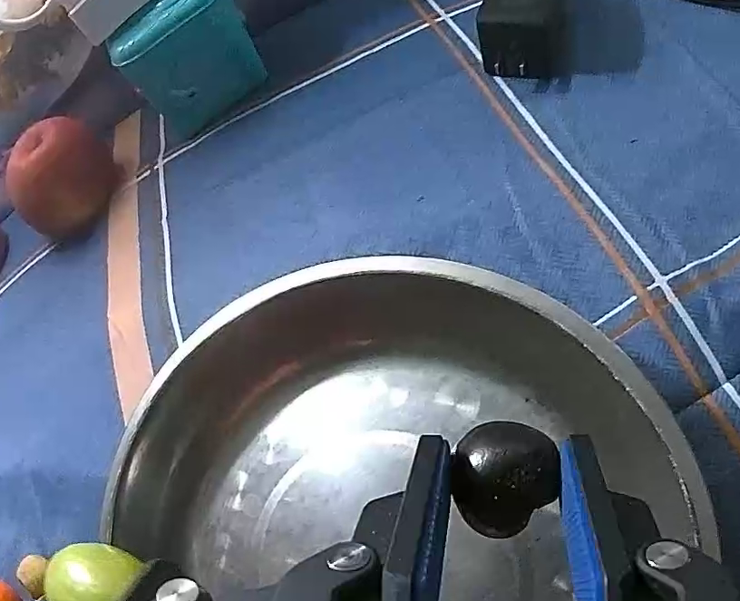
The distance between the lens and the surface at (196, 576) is 9 in.
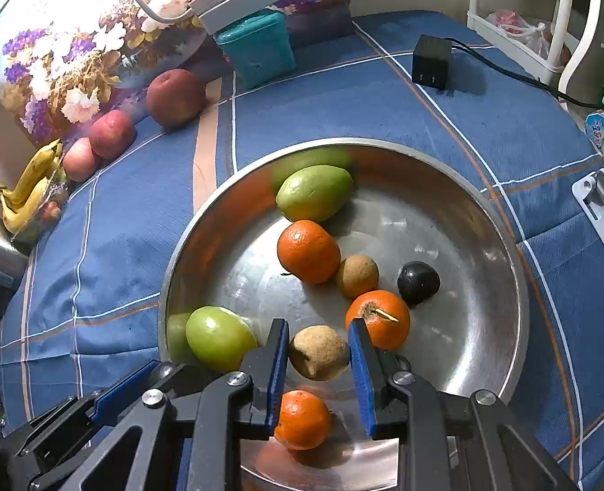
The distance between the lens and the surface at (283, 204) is 7 in.
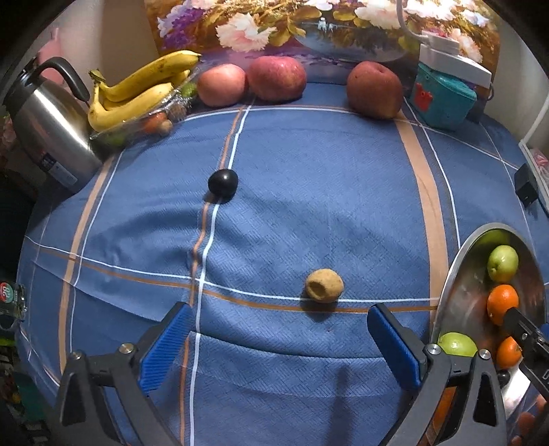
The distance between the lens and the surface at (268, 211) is 7 in.
